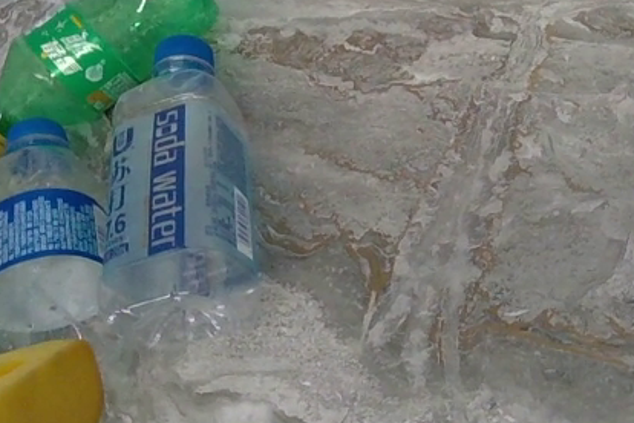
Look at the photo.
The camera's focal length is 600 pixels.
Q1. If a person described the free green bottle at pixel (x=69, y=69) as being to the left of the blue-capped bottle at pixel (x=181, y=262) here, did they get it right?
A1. Yes

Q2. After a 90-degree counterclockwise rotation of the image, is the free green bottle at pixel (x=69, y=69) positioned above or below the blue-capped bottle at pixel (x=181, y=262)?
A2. Below

